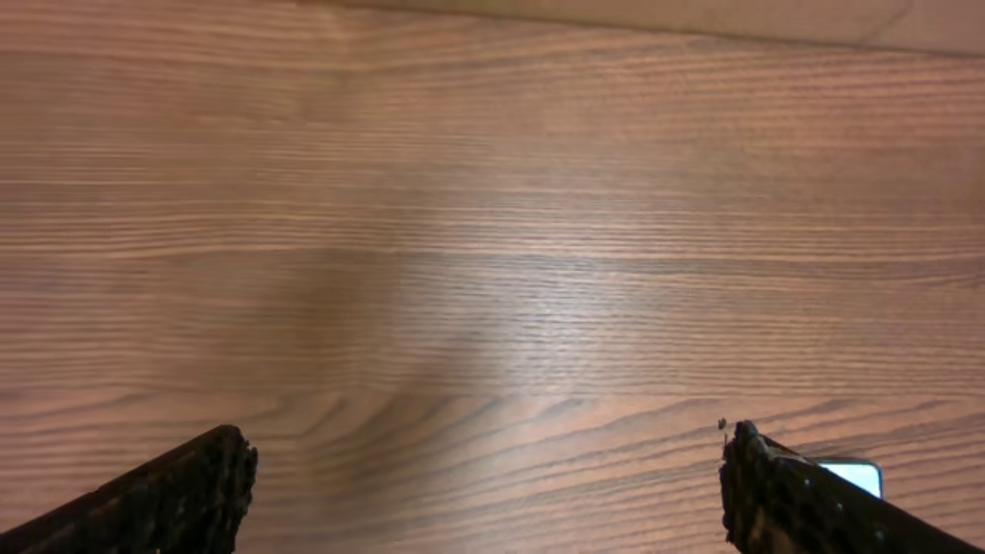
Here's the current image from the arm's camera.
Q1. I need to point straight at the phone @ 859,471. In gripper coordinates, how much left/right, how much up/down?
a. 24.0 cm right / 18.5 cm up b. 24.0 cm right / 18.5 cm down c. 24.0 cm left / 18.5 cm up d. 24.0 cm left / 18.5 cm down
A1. b

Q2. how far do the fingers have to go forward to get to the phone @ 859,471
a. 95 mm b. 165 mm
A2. b

